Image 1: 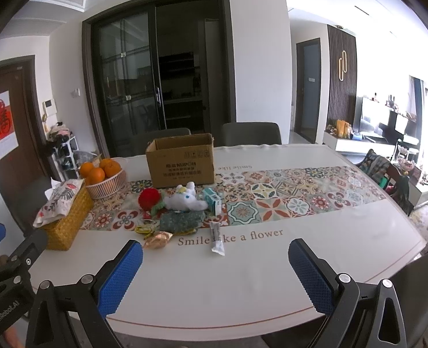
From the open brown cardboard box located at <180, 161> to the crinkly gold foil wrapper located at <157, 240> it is 29.5 centimetres.
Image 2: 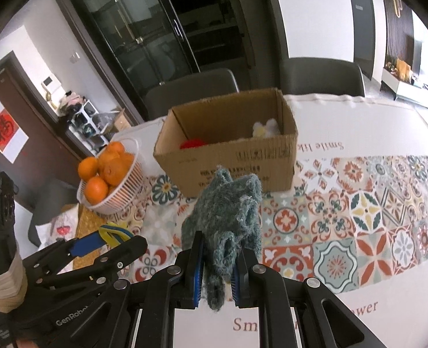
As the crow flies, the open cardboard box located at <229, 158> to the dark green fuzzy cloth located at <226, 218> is 17.7 centimetres.
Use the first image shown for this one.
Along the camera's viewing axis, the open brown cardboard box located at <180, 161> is 59.8 centimetres out.
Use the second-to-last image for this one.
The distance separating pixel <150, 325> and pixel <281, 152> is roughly 90.2 centimetres.
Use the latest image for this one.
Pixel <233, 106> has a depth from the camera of 35.5 centimetres.
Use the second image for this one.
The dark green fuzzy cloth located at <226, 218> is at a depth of 10.6 centimetres.
